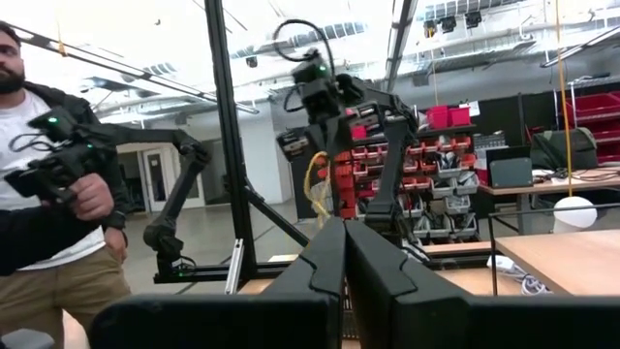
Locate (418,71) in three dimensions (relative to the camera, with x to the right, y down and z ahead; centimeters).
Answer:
(139.7, -138.2, 411.7)

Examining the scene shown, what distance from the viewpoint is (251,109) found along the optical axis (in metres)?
4.547

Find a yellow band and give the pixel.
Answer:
(317, 174)

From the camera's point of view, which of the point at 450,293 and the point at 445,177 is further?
the point at 445,177

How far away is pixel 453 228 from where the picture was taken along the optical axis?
2.204 meters

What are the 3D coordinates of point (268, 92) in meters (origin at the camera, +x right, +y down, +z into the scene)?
(-0.622, -1.203, 4.516)

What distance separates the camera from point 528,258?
0.343 m

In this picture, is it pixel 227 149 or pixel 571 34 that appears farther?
pixel 571 34

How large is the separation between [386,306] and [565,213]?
652 millimetres

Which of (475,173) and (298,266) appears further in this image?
(475,173)

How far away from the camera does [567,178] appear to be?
203.5 cm

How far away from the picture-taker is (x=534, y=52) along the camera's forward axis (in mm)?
3808

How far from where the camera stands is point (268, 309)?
35 millimetres

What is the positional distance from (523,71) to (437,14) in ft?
4.234

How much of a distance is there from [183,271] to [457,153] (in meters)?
1.944

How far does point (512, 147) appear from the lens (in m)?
2.036

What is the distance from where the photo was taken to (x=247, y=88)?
14.638 ft

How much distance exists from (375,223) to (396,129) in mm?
250
